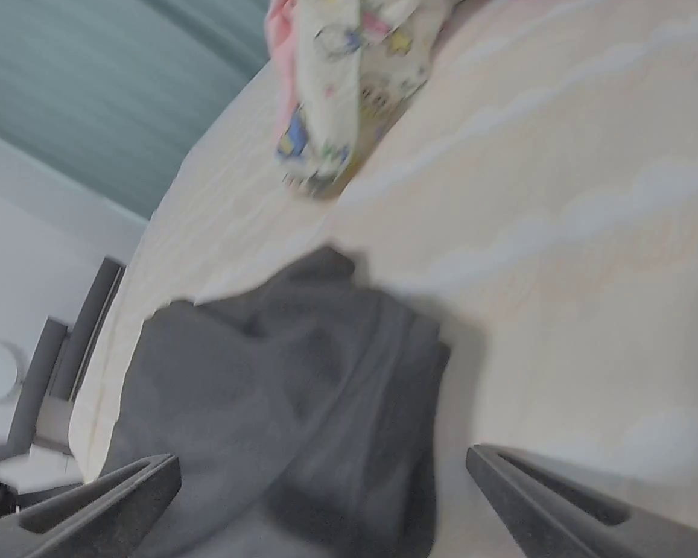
> the point at (218, 435) vs the point at (152, 171), which is further away
the point at (152, 171)
> 50 mm — is the point at (555, 66) closer than that to the camera? Write 1 for yes and 0 for no.
0
> When you look at this photo, can you tell me which of the two, the point at (190, 240) or the point at (119, 191), is positioned farther away from the camera that took it?
the point at (119, 191)
> What is the distance between the point at (152, 171) and the point at (555, 66), measured point to point?
approx. 2490 mm
> So how far is the point at (190, 240) from the point at (69, 403)?
approx. 2378 mm
> Is it the case that the point at (326, 46) is closer to the camera than the point at (69, 403)? Write 1 for yes and 0 for no.
1
> dist the point at (326, 46) to the point at (119, 191)?
approx. 2721 mm
